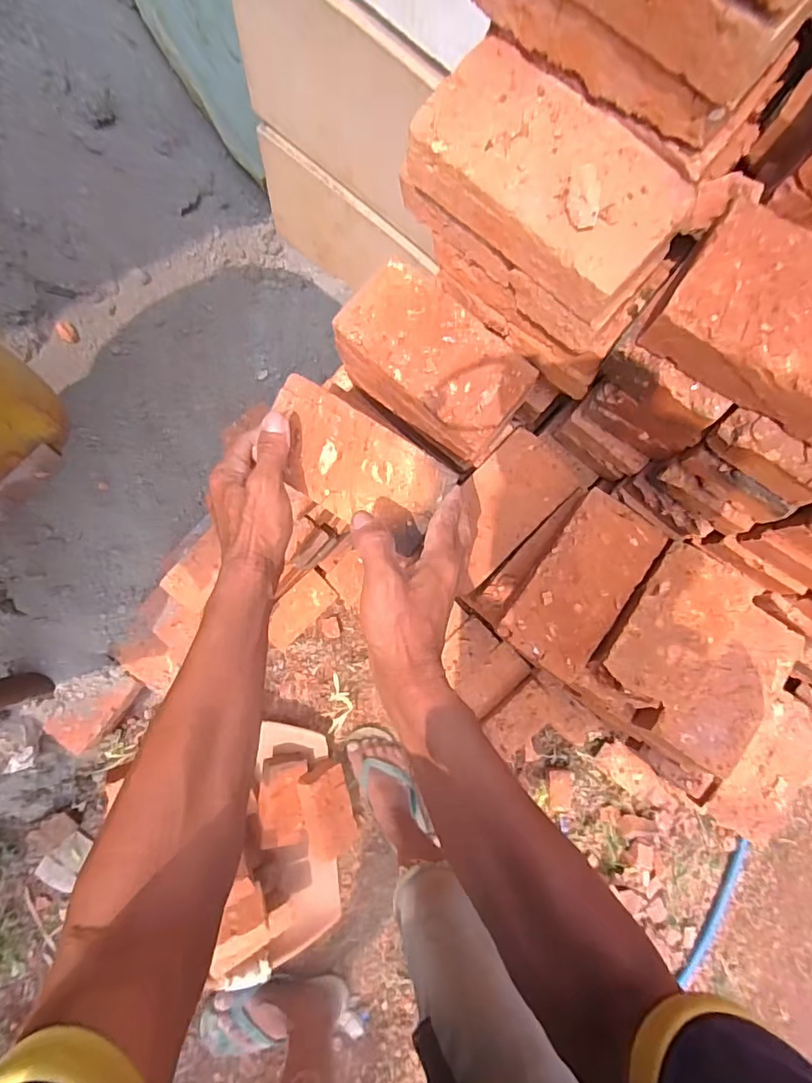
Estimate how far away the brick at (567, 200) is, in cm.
30.9
